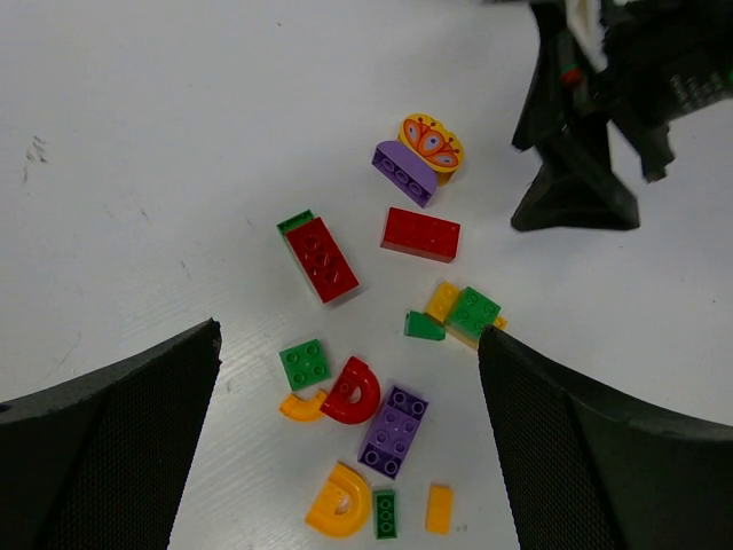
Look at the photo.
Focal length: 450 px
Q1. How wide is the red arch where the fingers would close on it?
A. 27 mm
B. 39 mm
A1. B

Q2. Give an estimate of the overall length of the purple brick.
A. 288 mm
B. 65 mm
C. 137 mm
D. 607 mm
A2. B

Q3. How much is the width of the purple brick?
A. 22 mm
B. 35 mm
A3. B

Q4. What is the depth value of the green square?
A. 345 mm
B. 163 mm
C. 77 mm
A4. A

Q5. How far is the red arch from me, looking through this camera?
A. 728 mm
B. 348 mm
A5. B

